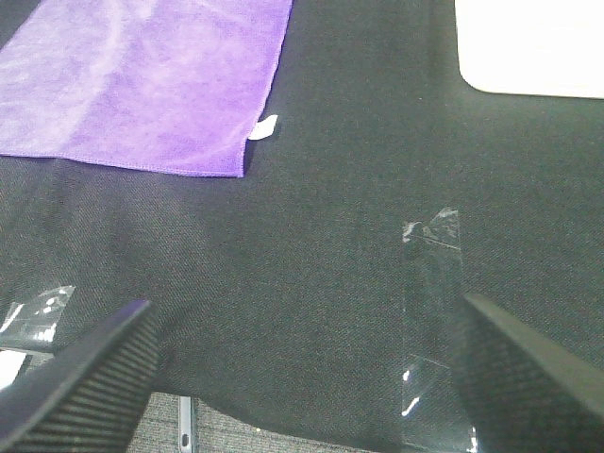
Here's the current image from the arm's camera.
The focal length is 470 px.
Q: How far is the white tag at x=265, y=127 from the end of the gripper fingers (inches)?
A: The distance separating the white tag at x=265, y=127 from the fingertips is 13.7 inches.
